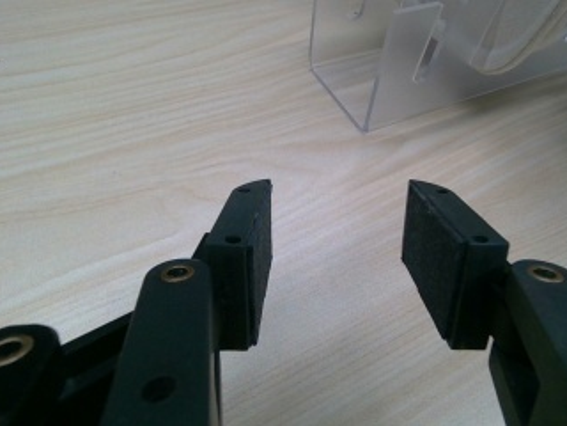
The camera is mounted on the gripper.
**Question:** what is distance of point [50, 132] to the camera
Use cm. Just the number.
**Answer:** 20.3

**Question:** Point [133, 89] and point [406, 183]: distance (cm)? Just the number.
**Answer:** 16.0

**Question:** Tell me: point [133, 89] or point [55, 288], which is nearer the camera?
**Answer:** point [55, 288]

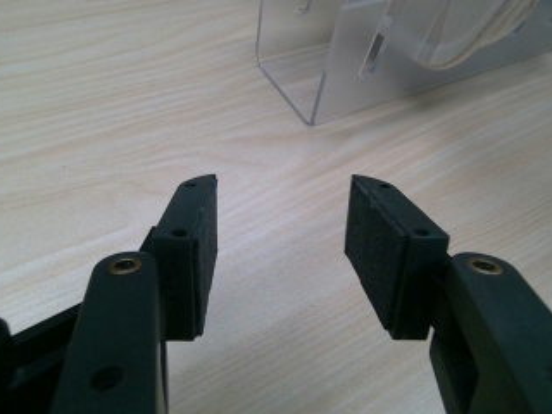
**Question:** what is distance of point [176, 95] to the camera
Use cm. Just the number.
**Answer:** 21.2

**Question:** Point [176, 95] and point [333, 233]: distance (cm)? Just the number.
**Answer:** 12.0

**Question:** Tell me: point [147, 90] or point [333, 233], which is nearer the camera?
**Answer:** point [333, 233]

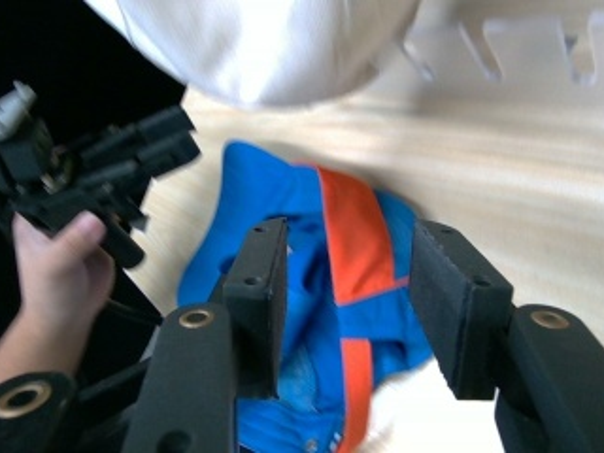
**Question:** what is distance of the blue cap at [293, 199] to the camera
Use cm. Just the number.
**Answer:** 26.7

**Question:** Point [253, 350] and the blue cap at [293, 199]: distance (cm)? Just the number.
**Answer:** 19.5

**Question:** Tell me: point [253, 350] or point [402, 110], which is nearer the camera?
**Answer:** point [253, 350]

